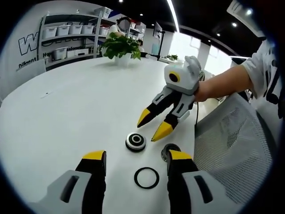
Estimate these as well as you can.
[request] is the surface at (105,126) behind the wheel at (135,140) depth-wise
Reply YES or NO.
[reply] YES
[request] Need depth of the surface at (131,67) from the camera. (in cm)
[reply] 78.1cm
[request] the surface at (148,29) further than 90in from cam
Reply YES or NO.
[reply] YES
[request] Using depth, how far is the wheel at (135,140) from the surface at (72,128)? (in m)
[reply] 0.160m
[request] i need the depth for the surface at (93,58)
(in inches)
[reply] 81.3in
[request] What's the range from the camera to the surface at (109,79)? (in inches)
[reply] 18.5in
